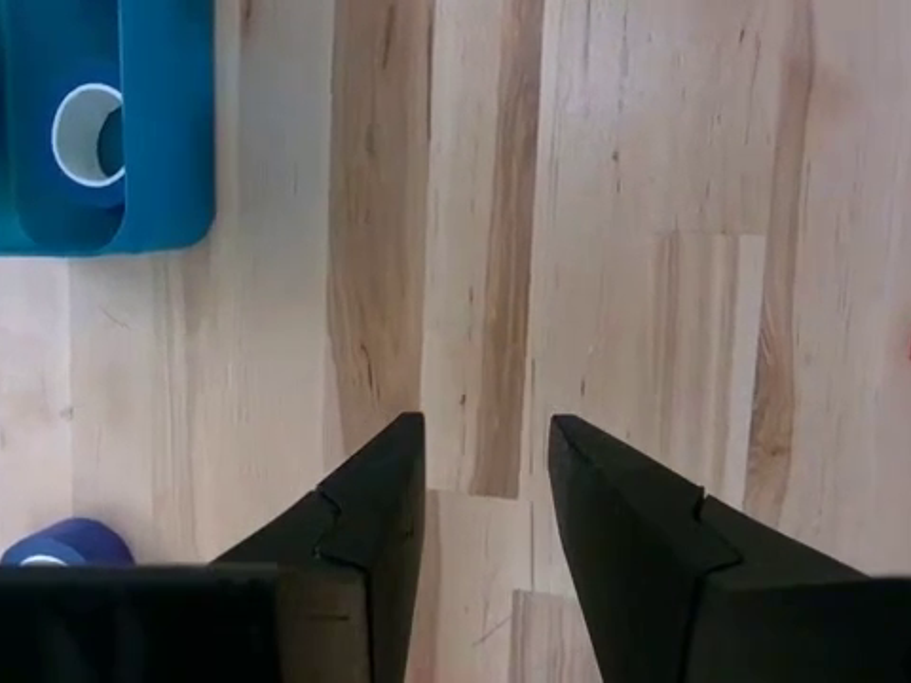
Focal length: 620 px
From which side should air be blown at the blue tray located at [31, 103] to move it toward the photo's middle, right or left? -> left
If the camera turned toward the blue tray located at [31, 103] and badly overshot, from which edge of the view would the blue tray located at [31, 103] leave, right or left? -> right
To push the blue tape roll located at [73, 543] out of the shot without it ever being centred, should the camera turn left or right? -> right
